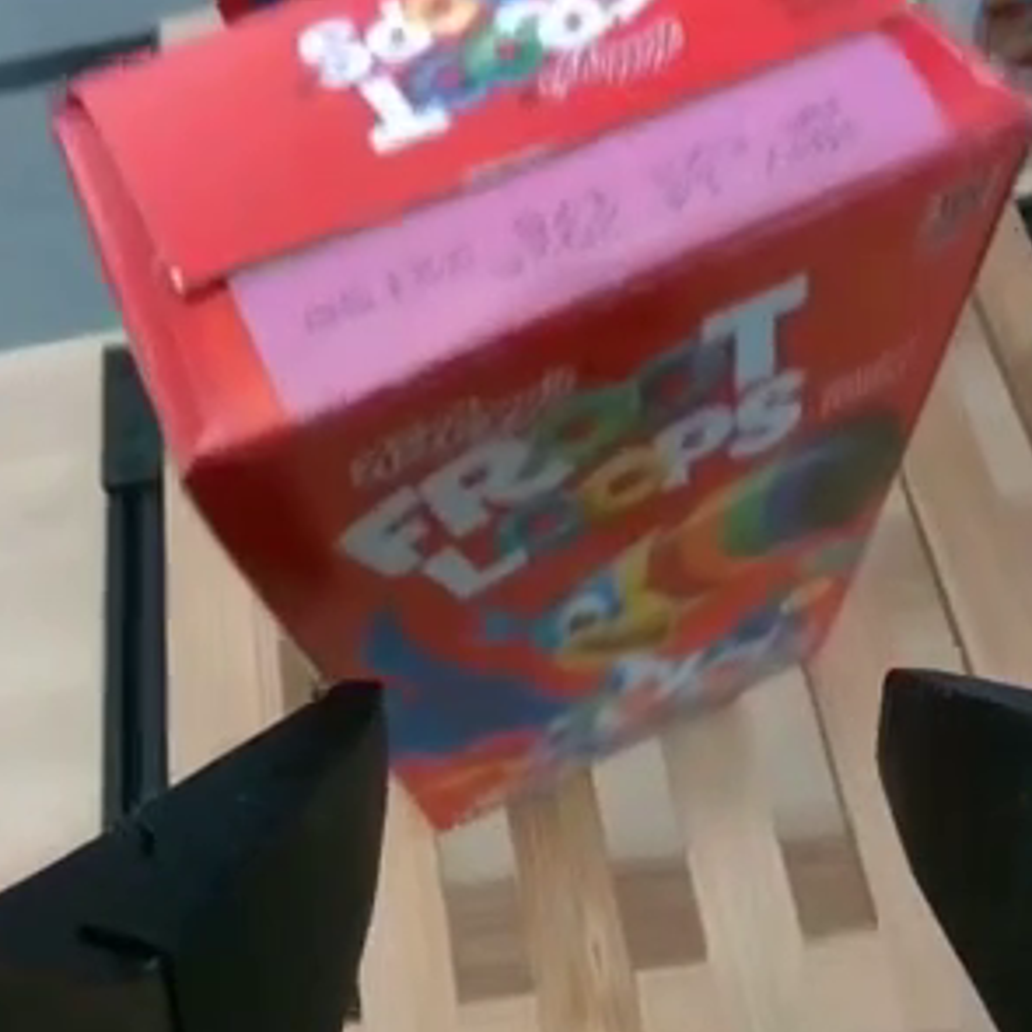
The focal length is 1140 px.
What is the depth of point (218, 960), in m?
0.066
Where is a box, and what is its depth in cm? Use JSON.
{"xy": [540, 211], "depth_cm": 8.5}
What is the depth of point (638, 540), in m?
0.120
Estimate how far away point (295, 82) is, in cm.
9.1
